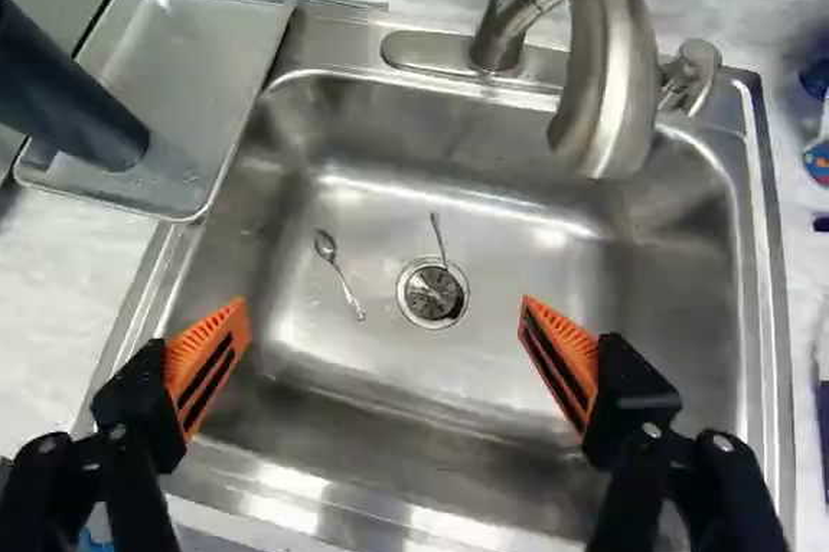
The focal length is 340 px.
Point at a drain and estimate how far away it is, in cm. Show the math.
Pixel: (433, 296)
Opposite edges: (432, 257), (432, 329)
Size in pixels = 329 - 257 = 72 px
Actual size ≈ 11.1 cm
Distance = focal length × actual size / size in pixels = 340 × 11.1 / 72 = 52.4 cm
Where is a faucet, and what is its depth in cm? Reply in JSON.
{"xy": [600, 133], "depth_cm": 17.1}
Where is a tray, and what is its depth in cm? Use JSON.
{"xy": [183, 41], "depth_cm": 43.5}
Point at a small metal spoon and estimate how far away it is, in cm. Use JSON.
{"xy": [325, 242], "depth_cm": 55.6}
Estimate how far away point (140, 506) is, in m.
0.09
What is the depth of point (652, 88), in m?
0.17
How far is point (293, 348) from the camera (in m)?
0.51
